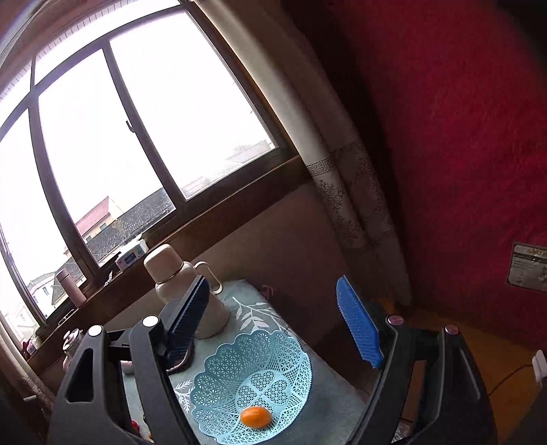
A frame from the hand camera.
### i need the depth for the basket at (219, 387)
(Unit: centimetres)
The camera's distance to the basket at (219, 387) comes out to 28.5 cm.

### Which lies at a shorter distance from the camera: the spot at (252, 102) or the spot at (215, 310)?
Between the spot at (252, 102) and the spot at (215, 310), the one more in the foreground is the spot at (215, 310).

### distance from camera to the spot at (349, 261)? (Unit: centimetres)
The scene depth at the spot at (349, 261) is 95.3 cm.

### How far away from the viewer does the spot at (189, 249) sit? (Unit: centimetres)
The range from the camera to the spot at (189, 249) is 70.4 cm.

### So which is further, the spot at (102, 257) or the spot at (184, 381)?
Of the spot at (102, 257) and the spot at (184, 381), the more distant from the viewpoint is the spot at (102, 257).

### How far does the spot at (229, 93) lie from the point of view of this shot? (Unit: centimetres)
Relative to the camera, the spot at (229, 93) sits at a depth of 83.9 cm.

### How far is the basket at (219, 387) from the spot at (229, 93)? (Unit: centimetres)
The direct distance between the basket at (219, 387) and the spot at (229, 93) works out to 106.6 cm.

